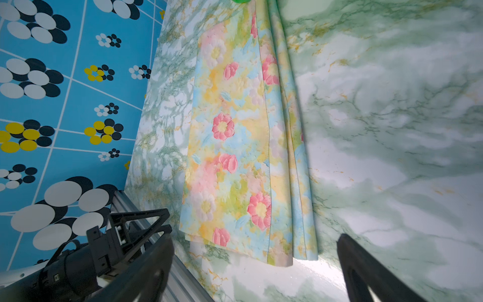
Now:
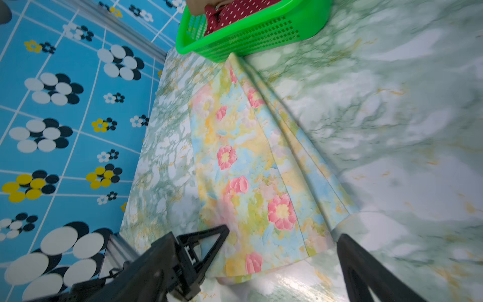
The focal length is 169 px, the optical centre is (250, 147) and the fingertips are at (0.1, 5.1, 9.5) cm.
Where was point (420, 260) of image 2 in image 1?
out of view
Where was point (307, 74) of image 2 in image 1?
[378, 29]
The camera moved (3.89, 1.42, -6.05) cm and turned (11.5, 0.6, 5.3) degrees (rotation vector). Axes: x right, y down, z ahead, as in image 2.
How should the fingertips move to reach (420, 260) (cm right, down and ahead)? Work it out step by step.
Same point in image 1: out of view, so can't triangulate
Estimated depth ≈ 15.7 cm
Right of the camera ≈ 15.7 cm
Down from the camera ≈ 9.8 cm
Offset = (right, down, depth) − fingertips = (15.7, 9.8, 15.7) − (0.1, 5.1, 9.5) = (15.6, 4.7, 6.2) cm
Is that point where the fingertips would close? no
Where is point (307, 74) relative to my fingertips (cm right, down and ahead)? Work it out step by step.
Same point in image 1: (378, 29)
Lens distortion: small
Corrected for the turn = (378, 29) rotated by (-11.5, -0.6, -5.3) degrees = (353, 65)
Disparity in x = 353 − 307 = 46 px
Pixels from centre = 353 − 250 = 103 px
Depth = (focal length × move right − pixels from centre × move ahead) ÷ disparity = (169 × 3.89 − 103 × (-6.05)) ÷ 46 = (657.41 − (-623.15)) ÷ 46 = 1280.56 ÷ 46 = 27.8 cm
Right of the camera ≈ 9.3 cm
Down from the camera ≈ -11.2 cm
Offset = (right, down, depth) − fingertips = (9.3, -11.2, 27.8) − (0.1, 5.1, 9.5) = (9.2, -16.3, 18.3) cm
Is that point where the fingertips would close? no
